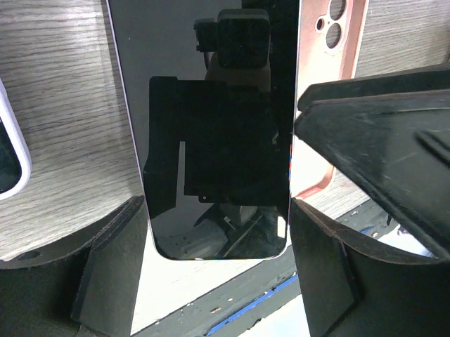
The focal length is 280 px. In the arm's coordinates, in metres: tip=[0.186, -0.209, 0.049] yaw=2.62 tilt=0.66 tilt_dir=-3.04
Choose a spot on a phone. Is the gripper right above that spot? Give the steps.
Phone: at (208, 67)
Where the gripper would land: (219, 203)
Gap right in the image ≈ -0.004 m
Gap up in the image ≈ 0.071 m
Image right, in the arm's axes = (cos(yaw), sin(yaw)) = (cos(2.62), sin(2.62)) = (-0.867, 0.498)
Image up, in the arm's axes = (-sin(yaw), cos(yaw)) = (-0.498, -0.867)
Move = gap right × image right + gap up × image up = -0.004 × (-0.867, 0.498) + 0.071 × (-0.498, -0.867) = (-0.032, -0.064) m
Goal = tip + move = (0.186, -0.209) + (-0.032, -0.064) = (0.154, -0.273) m
Length of the move = √((-0.032)² + (-0.064)²) = 0.072 m
Lined up (within 0.02 m)? 0.072 ≥ 0.02, so no
